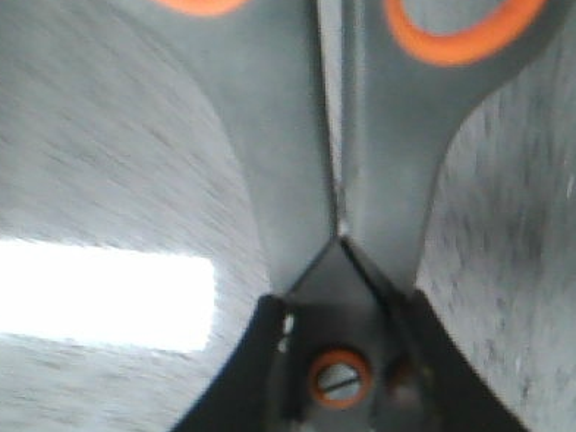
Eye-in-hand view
Along the camera's viewing axis, the point at [268, 27] is 0.098 meters out.
Along the camera's viewing axis, the point at [334, 248] is 0.113 meters out.
Along the camera's viewing axis, the point at [219, 347] is 0.265 meters out.
Along the camera's viewing axis, the point at [166, 422] is 0.267 meters out.
Along the camera's viewing axis, the point at [37, 416] is 0.269 meters out.
Along the camera's viewing axis, the point at [271, 349] is 0.096 meters out.
